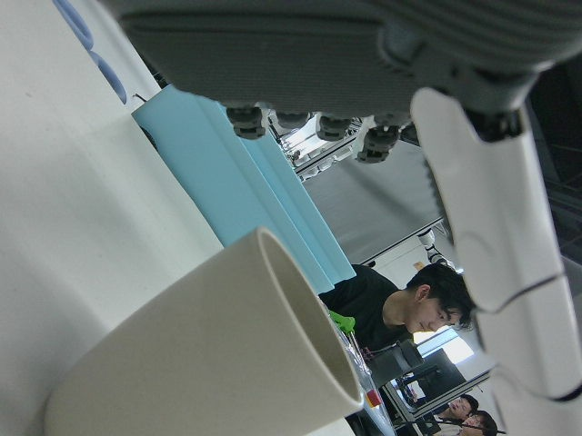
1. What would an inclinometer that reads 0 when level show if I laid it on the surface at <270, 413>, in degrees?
87
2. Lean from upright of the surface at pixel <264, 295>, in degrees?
6
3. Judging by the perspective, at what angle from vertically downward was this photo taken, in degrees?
85
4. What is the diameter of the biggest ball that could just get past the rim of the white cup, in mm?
70
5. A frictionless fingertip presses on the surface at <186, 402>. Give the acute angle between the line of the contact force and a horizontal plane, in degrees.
5
